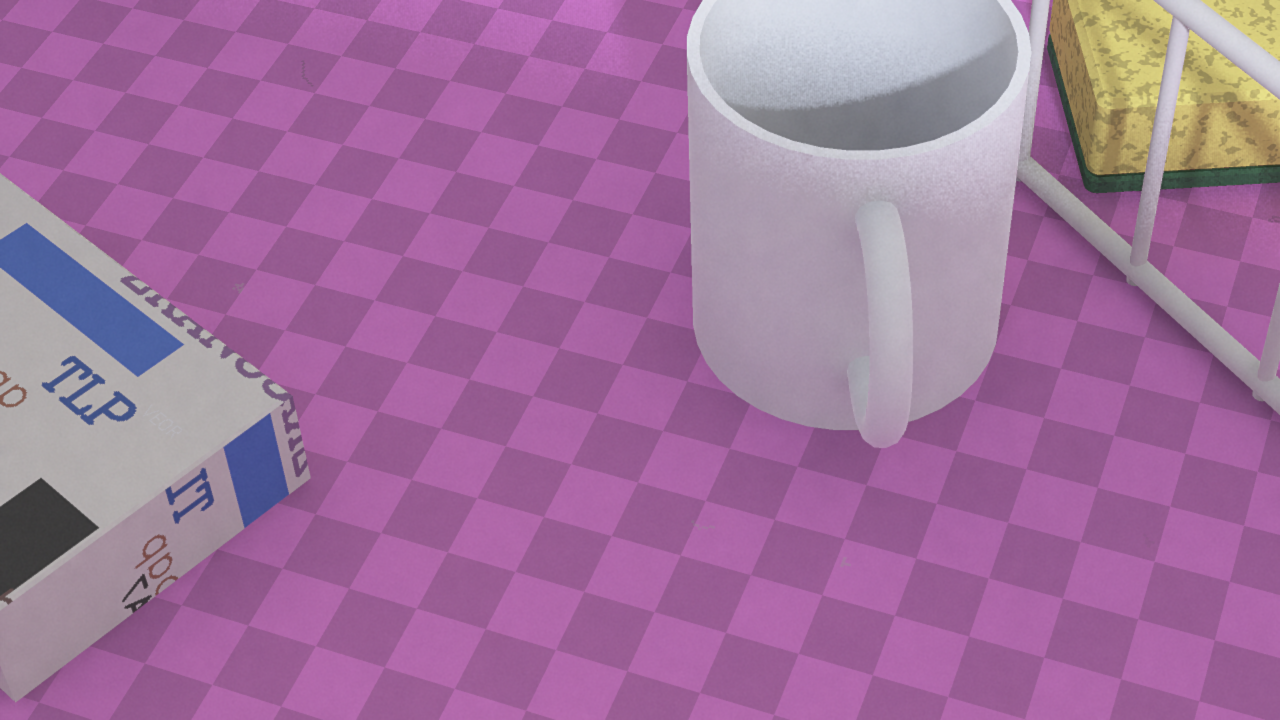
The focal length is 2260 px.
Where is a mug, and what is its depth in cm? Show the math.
Position in the image: (852, 208)
Endpoints: (691, 224), (1010, 224)
Apparent size = 1010 - 691 = 319 px
Physical size ≈ 7.7 cm
Depth = focal length × physical size / apparent size = 2260 × 7.7 / 319 = 54.6 cm
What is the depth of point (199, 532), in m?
0.540
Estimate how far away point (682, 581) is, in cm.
53.8
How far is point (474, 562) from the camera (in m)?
0.544
